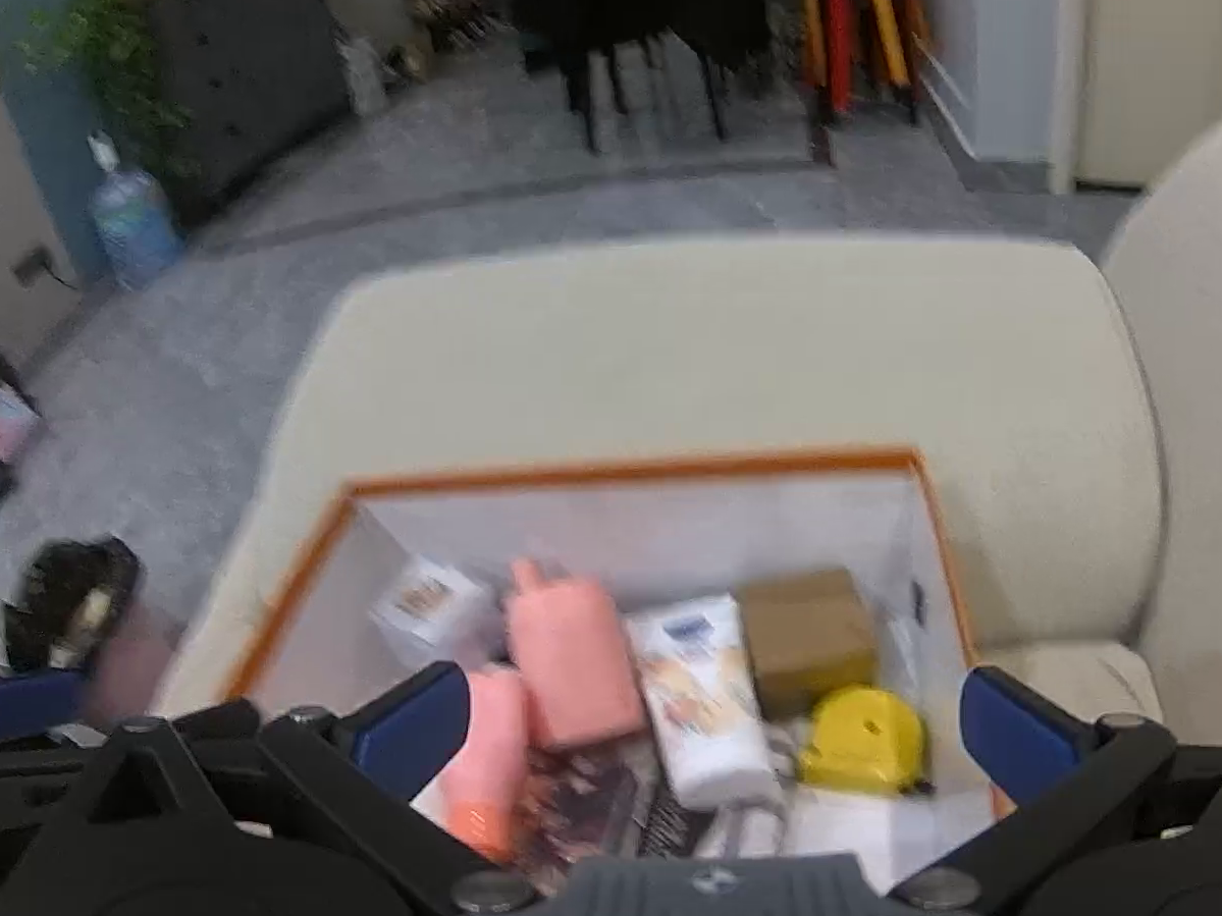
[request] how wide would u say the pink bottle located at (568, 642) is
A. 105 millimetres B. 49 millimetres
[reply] B
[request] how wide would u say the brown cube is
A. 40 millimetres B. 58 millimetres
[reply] B
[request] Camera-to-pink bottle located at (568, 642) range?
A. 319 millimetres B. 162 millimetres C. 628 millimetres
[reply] A
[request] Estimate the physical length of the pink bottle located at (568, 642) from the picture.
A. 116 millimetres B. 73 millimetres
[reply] B
